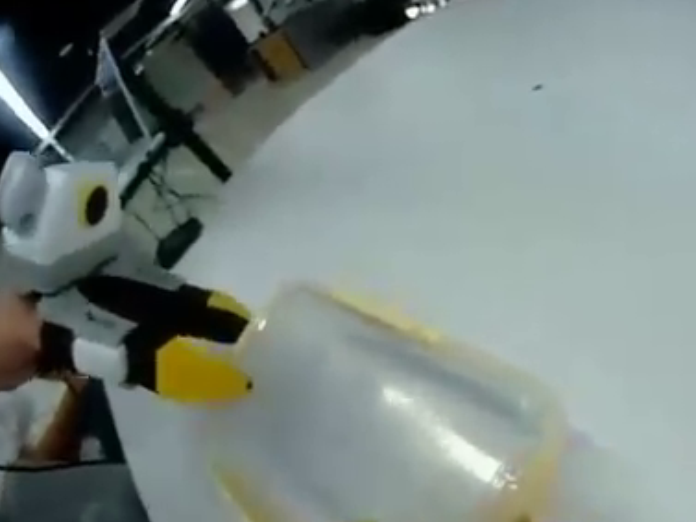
Input: Distance of point (538, 439) from the lens? I need it in cm.
Output: about 16.0 centimetres
Input: Give me the depth of point (506, 310). I need it in cm.
Output: about 22.1 centimetres
Input: camera to point (309, 163) longer than camera to point (562, 412)? True or false?
Output: true
